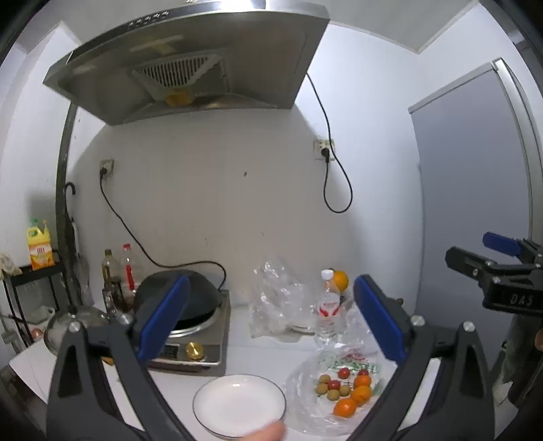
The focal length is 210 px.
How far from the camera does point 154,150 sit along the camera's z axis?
0.769m

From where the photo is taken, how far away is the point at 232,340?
1.804 ft

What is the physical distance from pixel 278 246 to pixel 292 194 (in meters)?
0.215

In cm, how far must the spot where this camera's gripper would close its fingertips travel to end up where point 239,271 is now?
71.4

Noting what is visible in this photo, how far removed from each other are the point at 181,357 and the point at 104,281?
573 mm

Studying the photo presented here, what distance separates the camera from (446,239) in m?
0.551

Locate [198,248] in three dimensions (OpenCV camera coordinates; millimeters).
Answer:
(-285, 116, 795)

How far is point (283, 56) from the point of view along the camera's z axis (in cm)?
47.5

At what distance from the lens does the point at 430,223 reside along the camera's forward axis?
63.3 cm

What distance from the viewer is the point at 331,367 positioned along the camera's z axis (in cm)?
39.1

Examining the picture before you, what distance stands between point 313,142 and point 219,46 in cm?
54.5

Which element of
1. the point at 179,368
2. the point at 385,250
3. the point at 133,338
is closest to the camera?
the point at 133,338

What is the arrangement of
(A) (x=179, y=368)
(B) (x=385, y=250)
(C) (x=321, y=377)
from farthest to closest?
(B) (x=385, y=250) > (A) (x=179, y=368) > (C) (x=321, y=377)

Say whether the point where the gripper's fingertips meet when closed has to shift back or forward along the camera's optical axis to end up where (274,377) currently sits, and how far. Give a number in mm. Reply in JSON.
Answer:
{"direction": "forward", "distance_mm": 255}

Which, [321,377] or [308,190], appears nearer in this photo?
[321,377]

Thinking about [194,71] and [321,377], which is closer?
[321,377]

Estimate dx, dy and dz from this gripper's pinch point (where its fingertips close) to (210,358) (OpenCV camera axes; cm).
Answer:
(-13.1, 27.5, 24.2)

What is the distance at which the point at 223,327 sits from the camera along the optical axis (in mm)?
502

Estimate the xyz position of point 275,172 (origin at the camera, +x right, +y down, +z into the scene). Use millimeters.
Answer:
(22, -186, 818)

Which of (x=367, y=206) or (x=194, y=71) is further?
(x=367, y=206)

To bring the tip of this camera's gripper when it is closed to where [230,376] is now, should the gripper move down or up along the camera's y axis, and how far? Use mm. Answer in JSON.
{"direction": "down", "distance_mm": 308}

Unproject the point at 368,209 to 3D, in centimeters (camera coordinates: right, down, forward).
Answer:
(44.1, -4.5, 85.8)

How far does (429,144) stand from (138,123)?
1247 millimetres

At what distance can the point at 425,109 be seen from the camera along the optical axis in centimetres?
55.5

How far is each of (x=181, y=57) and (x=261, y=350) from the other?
92.4 cm

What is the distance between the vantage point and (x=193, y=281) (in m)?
0.601

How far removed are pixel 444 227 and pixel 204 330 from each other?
2.813ft
